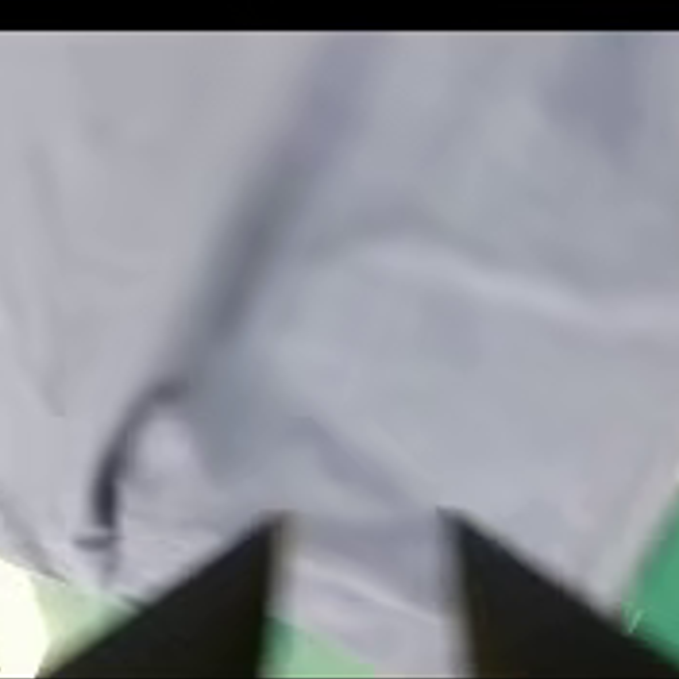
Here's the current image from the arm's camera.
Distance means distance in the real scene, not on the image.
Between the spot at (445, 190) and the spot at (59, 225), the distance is 15.3 cm.
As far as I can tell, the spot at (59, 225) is 34.1 cm from the camera.
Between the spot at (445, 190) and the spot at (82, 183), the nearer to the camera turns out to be the spot at (445, 190).
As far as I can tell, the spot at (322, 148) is 29.2 cm from the camera.
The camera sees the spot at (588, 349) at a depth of 28.2 cm.
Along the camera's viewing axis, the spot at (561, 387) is 29.0 cm out.
